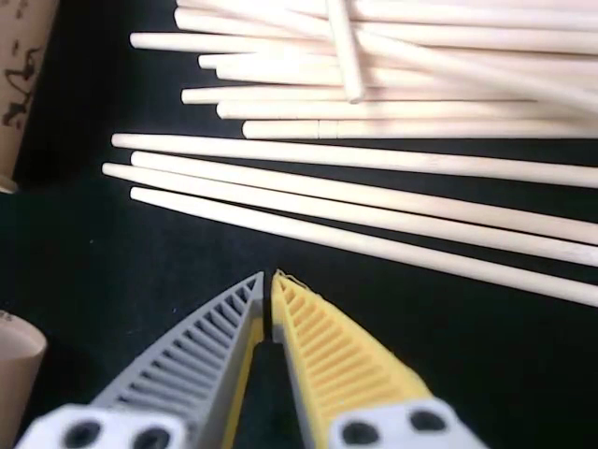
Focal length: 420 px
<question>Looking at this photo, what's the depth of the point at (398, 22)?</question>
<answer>5.4 inches</answer>
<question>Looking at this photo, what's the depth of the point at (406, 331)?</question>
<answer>4.9 inches</answer>
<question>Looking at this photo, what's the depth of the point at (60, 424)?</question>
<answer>2.8 inches</answer>
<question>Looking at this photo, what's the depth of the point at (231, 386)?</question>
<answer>3.7 inches</answer>
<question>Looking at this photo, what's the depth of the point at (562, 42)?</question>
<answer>5.0 inches</answer>
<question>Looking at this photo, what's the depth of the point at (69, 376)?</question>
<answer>5.5 inches</answer>
